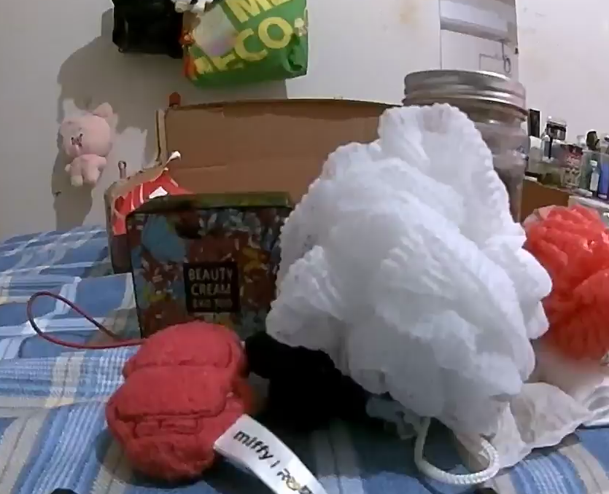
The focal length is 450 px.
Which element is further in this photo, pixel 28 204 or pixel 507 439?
pixel 28 204

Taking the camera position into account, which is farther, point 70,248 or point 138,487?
point 70,248

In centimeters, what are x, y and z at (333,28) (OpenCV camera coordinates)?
(9.9, -70.0, 129.0)

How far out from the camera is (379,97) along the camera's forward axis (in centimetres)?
135.5

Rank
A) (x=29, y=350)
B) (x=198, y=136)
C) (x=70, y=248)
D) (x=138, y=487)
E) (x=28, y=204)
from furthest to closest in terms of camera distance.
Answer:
1. (x=28, y=204)
2. (x=198, y=136)
3. (x=70, y=248)
4. (x=29, y=350)
5. (x=138, y=487)

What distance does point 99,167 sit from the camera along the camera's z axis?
1223 millimetres

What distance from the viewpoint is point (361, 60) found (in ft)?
4.341

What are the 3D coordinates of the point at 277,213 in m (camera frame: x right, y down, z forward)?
(-0.010, -0.013, 0.175)

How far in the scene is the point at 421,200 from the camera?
11.4 cm

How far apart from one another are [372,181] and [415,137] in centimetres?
2.1

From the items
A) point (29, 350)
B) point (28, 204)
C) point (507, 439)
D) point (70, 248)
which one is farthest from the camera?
point (28, 204)

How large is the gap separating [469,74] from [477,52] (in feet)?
4.661

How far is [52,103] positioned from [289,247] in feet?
4.743

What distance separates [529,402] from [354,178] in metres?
0.097

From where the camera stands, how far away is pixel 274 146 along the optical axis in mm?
524

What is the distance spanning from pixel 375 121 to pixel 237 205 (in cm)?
39.9

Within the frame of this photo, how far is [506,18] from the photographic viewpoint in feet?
4.332

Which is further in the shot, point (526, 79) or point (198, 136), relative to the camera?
point (526, 79)

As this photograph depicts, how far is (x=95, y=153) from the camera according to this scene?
1.206 meters

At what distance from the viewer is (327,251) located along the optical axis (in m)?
0.114

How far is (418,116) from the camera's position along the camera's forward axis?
0.125m

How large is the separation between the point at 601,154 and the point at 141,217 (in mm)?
1611

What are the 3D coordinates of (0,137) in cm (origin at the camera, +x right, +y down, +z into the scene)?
(-98.9, -44.3, 123.5)
